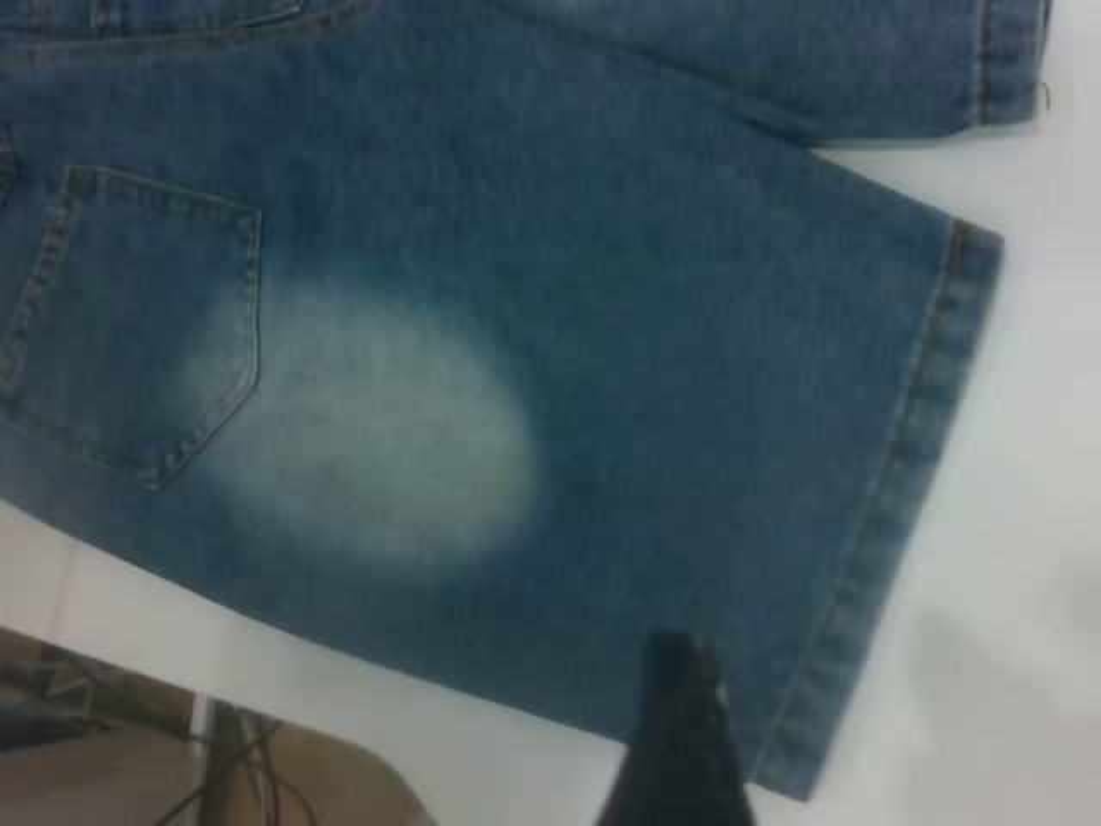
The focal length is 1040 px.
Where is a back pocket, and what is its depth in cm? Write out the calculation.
Location: (128, 345)
Edge pixels: (89, 461), (193, 191)
Span in pixels = √((193 − 89)² + (461 − 191)²) = 289 px
True span ≈ 11.9 cm
Depth = focal length × true span / span in pixels = 1040 × 11.9 / 289 = 42.8 cm
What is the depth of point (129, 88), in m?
0.451
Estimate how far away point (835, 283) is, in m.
0.335
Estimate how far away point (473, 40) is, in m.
0.395
